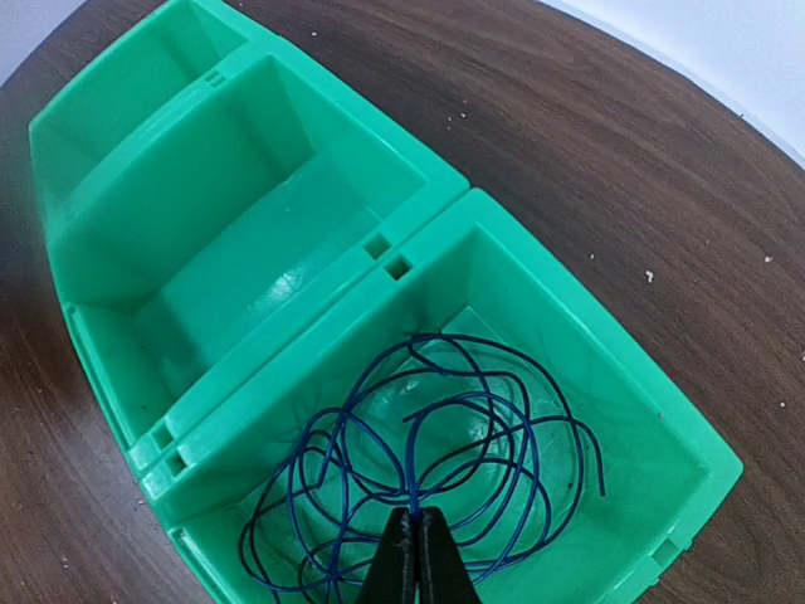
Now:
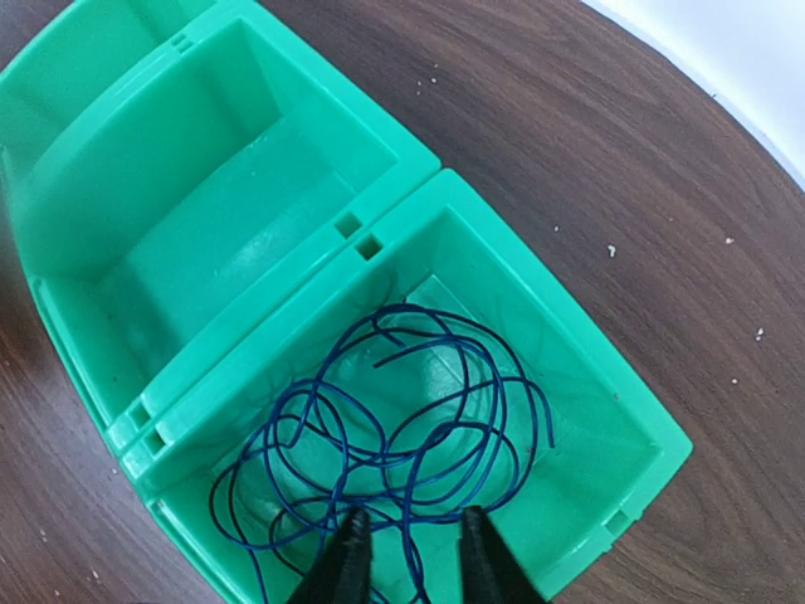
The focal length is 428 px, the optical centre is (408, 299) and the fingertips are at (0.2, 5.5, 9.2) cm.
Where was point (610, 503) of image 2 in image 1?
[657, 533]
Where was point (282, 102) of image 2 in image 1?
[314, 140]
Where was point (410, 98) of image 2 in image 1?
[441, 133]
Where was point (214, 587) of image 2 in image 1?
out of view
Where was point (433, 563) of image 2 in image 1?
out of view
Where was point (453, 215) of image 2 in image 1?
[483, 234]
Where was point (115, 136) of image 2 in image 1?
[148, 168]
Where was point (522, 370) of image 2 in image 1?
[565, 401]
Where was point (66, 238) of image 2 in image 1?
[100, 268]
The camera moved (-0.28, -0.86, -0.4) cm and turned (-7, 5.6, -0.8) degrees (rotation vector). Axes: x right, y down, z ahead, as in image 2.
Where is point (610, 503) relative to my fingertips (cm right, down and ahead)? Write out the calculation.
Match in image 1: (657, 533)
Lens distortion: too large to triangulate
Estimated depth ≈ 11.0 cm
Right of the camera ≈ 6.2 cm
Down from the camera ≈ 6.2 cm
From the fingertips = (right, down, depth) - fingertips = (6.2, 6.2, 11.0) - (0.2, 5.5, 9.2) = (6.0, 0.7, 1.8) cm
Is that point where the fingertips would close? no
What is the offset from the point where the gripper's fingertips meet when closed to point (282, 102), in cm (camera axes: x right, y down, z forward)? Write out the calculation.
Match in image 1: (314, 140)
Lens distortion: too large to triangulate
Estimated depth ≈ 19.2 cm
Right of the camera ≈ -6.3 cm
Down from the camera ≈ -9.8 cm
From the fingertips = (right, down, depth) - fingertips = (-6.3, -9.8, 19.2) - (0.2, 5.5, 9.2) = (-6.5, -15.3, 10.0) cm
Is that point where the fingertips would close? no
